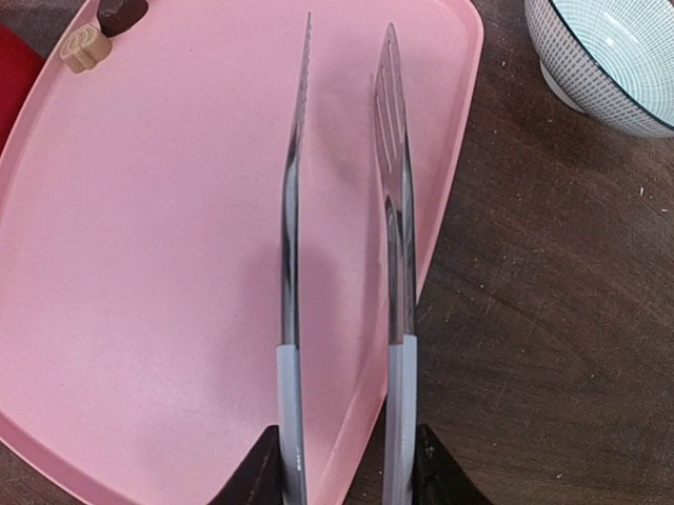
[request] Is the pink tray near (141,163) situated within 20 centimetres of the tips of the gripper's fingers, straight-line?
[reply] Yep
[request] Should the gripper be moved down or up in the picture so that it moves away from the patterned bowl near (605,52)?
[reply] down
[request] Right or left — which way should the gripper go to back away from the patterned bowl near (605,52)?
[reply] left
